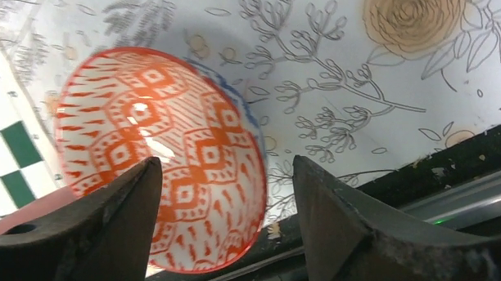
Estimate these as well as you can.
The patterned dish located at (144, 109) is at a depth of 20.9 centimetres.
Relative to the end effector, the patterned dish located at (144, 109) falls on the left.
